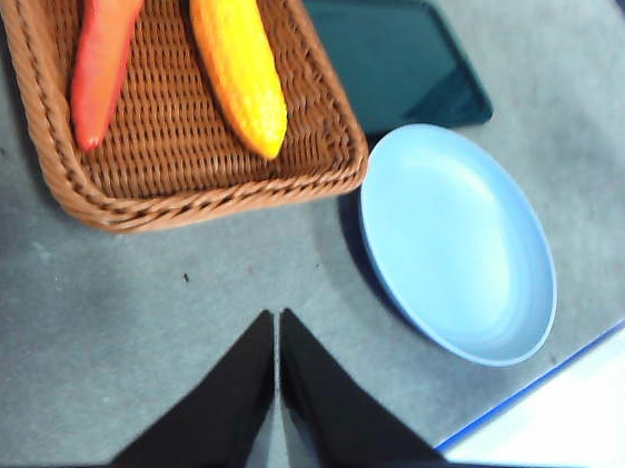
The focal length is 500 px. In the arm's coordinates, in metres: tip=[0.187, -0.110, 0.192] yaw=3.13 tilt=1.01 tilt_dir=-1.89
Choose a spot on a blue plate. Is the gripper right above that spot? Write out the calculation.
Blue plate: at (458, 240)
Spot straight below the gripper: (130, 433)
Error right in the image ~ 0.255 m
Error up in the image ~ 0.167 m
Image right, in the arm's axes = (cos(yaw), sin(yaw)) = (cos(3.13), sin(3.13)) = (-1.000, 0.012)
Image up, in the arm's axes = (-sin(yaw), cos(yaw)) = (-0.012, -1.000)
Move = error right * image right + error up * image up = 0.255 * (-1.000, 0.012) + 0.167 * (-0.012, -1.000) = (-0.257, -0.164) m
New position = tip + move = (0.187, -0.110) + (-0.257, -0.164) = (-0.070, -0.274) m
Distance to move = sqrt((-0.257)**2 + (-0.164)**2) = 0.305 m
Lined up (within 0.02 m)? 0.305 >= 0.02, so no
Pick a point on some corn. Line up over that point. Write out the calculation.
Corn: at (238, 59)
Spot straight below the gripper: (130, 433)
Error right in the image ~ 0.023 m
Error up in the image ~ 0.217 m
Image right, in the arm's axes = (cos(yaw), sin(yaw)) = (cos(3.13), sin(3.13)) = (-1.000, 0.012)
Image up, in the arm's axes = (-sin(yaw), cos(yaw)) = (-0.012, -1.000)
Move = error right * image right + error up * image up = 0.023 * (-1.000, 0.012) + 0.217 * (-0.012, -1.000) = (-0.026, -0.217) m
New position = tip + move = (0.187, -0.110) + (-0.026, -0.217) = (0.161, -0.327) m
Distance to move = sqrt((-0.026)**2 + (-0.217)**2) = 0.219 m
Lined up before the move (within 0.02 m)? 0.219 >= 0.02, so no
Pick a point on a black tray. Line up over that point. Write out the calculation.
Black tray: at (392, 57)
Spot straight below the gripper: (130, 433)
Error right in the image ~ 0.198 m
Error up in the image ~ 0.349 m
Image right, in the arm's axes = (cos(yaw), sin(yaw)) = (cos(3.13), sin(3.13)) = (-1.000, 0.012)
Image up, in the arm's axes = (-sin(yaw), cos(yaw)) = (-0.012, -1.000)
Move = error right * image right + error up * image up = 0.198 * (-1.000, 0.012) + 0.349 * (-0.012, -1.000) = (-0.202, -0.347) m
New position = tip + move = (0.187, -0.110) + (-0.202, -0.347) = (-0.015, -0.457) m
Distance to move = sqrt((-0.202)**2 + (-0.347)**2) = 0.402 m
Lined up before the move (within 0.02 m)? 0.402 >= 0.02, so no
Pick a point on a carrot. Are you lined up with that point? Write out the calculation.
Carrot: at (105, 40)
Spot straight below the gripper: (130, 433)
Error right in the image ~ -0.058 m
Error up in the image ~ 0.201 m
Image right, in the arm's axes = (cos(yaw), sin(yaw)) = (cos(3.13), sin(3.13)) = (-1.000, 0.012)
Image up, in the arm's axes = (-sin(yaw), cos(yaw)) = (-0.012, -1.000)
Move = error right * image right + error up * image up = -0.058 * (-1.000, 0.012) + 0.201 * (-0.012, -1.000) = (0.056, -0.202) m
New position = tip + move = (0.187, -0.110) + (0.056, -0.202) = (0.243, -0.312) m
Distance to move = sqrt(0.056**2 + (-0.202)**2) = 0.210 m
Lined up (within 0.02 m)? 0.210 >= 0.02, so no
